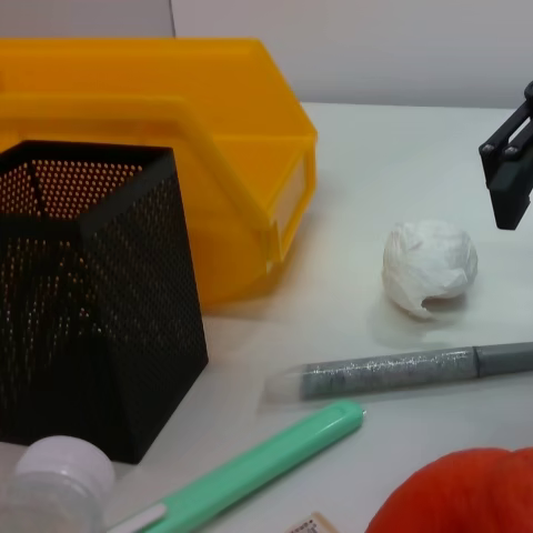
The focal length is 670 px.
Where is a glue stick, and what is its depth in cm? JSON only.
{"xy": [411, 372], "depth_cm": 30.8}
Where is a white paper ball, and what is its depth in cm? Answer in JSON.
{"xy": [430, 268], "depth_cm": 34.5}
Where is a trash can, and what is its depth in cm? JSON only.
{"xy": [168, 123], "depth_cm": 31.5}
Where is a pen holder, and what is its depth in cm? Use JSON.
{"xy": [90, 289], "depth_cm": 23.7}
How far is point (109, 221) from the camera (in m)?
0.240
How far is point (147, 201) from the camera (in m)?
0.264
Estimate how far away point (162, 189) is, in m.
0.275
